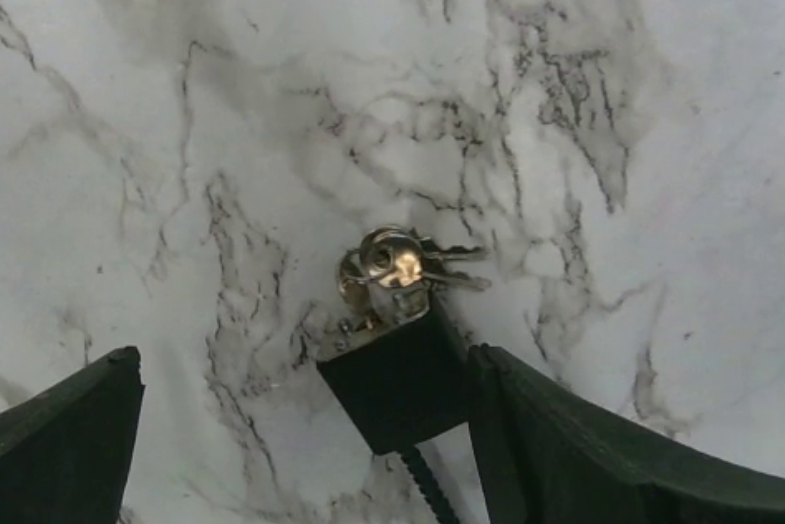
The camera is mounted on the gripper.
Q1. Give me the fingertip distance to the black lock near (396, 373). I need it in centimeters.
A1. 2.4cm

